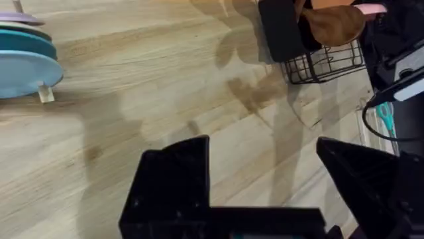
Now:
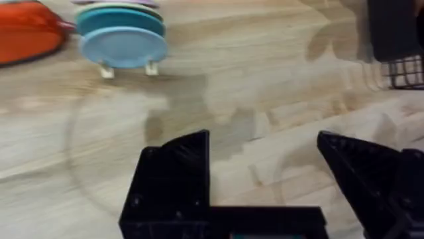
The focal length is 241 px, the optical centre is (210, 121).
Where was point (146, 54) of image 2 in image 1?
[33, 80]
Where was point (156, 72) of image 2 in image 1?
[53, 98]
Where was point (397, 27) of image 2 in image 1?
[285, 32]
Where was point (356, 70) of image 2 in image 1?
[260, 71]
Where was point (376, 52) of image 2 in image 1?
[272, 54]
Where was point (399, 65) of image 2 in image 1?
[292, 64]
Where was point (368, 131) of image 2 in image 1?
[279, 124]
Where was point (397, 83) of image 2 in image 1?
[293, 80]
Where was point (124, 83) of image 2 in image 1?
[11, 117]
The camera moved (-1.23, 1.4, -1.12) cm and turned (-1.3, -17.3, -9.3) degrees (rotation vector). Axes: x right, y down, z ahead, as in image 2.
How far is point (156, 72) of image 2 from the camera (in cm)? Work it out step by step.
In image 1: (53, 98)
Lens distortion: small
Corrected for the turn = (53, 98) rotated by (1.3, 17.3, 9.3) degrees = (147, 79)
Disparity in x = 147 - 156 = -9 px, too small to triangulate
Depth ≈ 39.5 cm
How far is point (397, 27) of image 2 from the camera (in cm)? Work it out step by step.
In image 1: (285, 32)
Lens distortion: small
Corrected for the turn = (285, 32) rotated by (1.3, 17.3, 9.3) degrees = (395, 32)
Disparity in y = 32 - 27 = 5 px, too small to triangulate
Depth ≈ 42.3 cm
